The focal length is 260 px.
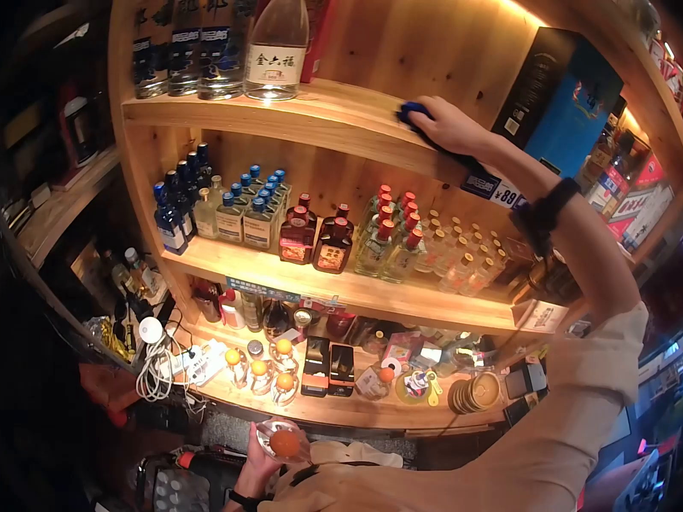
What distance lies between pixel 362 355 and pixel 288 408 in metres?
0.321

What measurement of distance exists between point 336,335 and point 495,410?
29.09 inches

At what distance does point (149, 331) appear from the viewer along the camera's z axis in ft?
2.078

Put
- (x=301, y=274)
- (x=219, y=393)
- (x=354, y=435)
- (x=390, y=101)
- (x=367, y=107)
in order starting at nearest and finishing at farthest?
(x=367, y=107) < (x=390, y=101) < (x=301, y=274) < (x=219, y=393) < (x=354, y=435)

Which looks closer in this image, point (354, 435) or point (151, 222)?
point (151, 222)

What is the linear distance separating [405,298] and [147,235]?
0.620 metres

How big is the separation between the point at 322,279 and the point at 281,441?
0.382 m

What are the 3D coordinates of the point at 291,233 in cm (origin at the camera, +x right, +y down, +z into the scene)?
(-10.3, -4.5, 53.0)

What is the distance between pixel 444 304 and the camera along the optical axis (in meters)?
0.613

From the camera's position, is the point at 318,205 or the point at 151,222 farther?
the point at 318,205

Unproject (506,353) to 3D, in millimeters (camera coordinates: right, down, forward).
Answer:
(662, 398, 846)

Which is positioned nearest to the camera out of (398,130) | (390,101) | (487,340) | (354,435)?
(398,130)

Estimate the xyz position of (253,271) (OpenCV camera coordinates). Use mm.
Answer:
(-199, 35, 567)

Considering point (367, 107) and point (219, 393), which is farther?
point (219, 393)

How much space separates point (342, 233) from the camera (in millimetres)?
523

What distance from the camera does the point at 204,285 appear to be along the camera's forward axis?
29.63 inches

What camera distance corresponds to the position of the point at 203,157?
0.560 meters

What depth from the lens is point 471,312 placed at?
618mm

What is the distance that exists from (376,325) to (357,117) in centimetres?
62.3

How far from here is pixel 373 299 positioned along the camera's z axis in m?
0.565

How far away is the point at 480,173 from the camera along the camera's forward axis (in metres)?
0.309

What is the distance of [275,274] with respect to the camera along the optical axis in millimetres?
575

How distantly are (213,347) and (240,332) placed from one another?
5.43 inches
